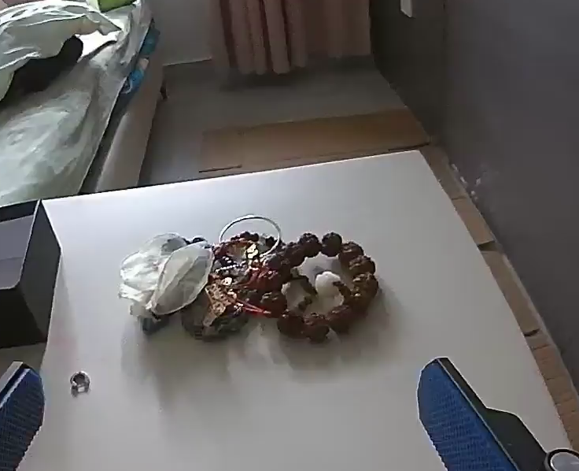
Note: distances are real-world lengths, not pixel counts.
Question: What is the distance between point <346, 406> and point <266, 188>, measured point to point?
Answer: roughly 24.8 cm

Question: Tell me which of point <134, 98> and point <266, 188> is more distant from the lens.
Answer: point <134, 98>

Question: Point <244, 132> is how far from the camera?
Answer: roughly 151.4 cm

Question: How far back from the lens is point <346, 406>?
Answer: roughly 28.2 cm

Question: What's the camera depth reading for point <212, 35>?
Answer: roughly 165.8 cm

